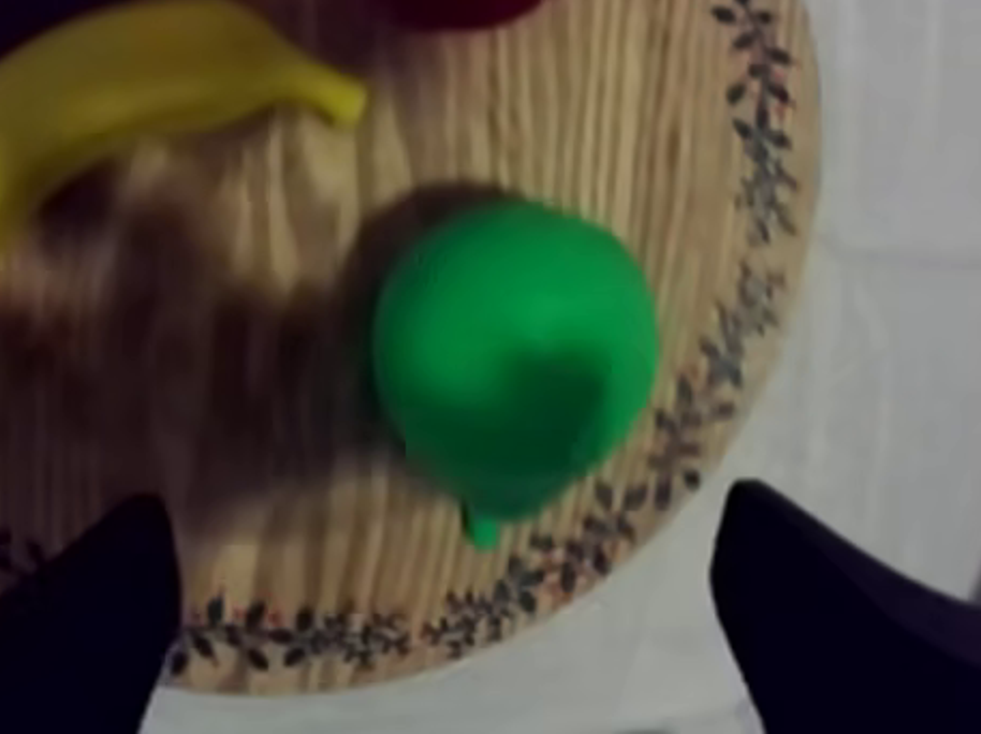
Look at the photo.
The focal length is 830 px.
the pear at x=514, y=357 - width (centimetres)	7
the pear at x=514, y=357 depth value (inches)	7
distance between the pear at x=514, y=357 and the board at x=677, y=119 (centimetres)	10
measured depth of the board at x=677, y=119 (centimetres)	23
